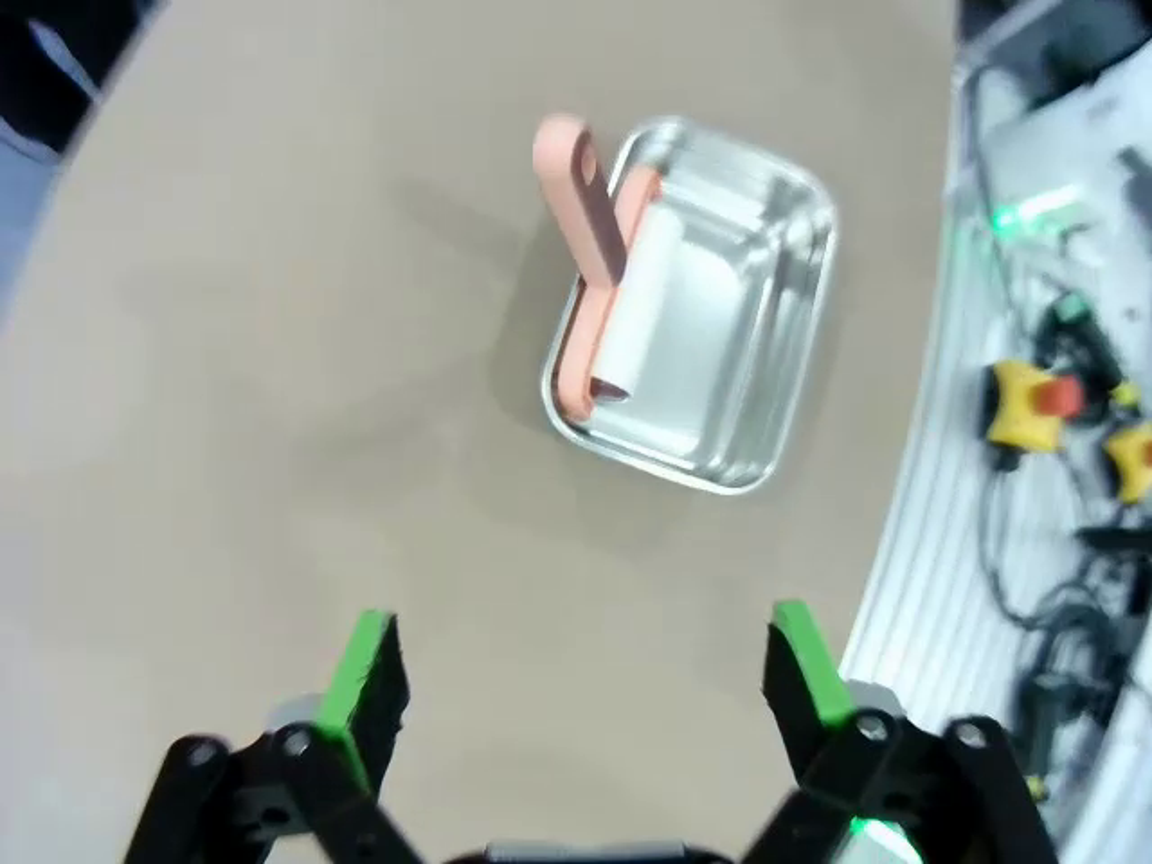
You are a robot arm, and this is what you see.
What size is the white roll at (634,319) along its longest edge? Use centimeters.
10.5 cm.
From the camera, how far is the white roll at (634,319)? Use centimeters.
32.2 cm.
